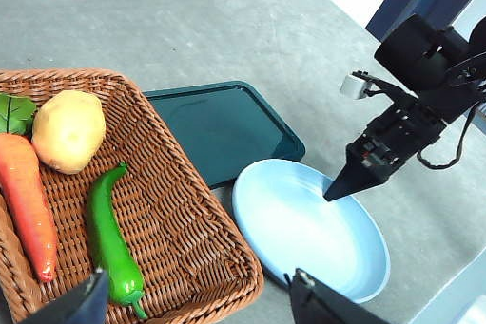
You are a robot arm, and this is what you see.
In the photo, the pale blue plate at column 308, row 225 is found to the right of the gripper.
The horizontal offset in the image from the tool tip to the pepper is 74 millimetres to the left.
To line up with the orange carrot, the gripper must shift left.
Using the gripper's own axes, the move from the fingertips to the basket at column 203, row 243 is 3 millimetres to the right, 108 millimetres down and 242 millimetres forward.
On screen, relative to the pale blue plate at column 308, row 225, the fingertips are lower.
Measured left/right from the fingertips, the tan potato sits 115 millimetres to the left.
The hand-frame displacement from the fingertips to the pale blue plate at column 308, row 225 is 132 millimetres to the right, 144 millimetres down and 364 millimetres forward.
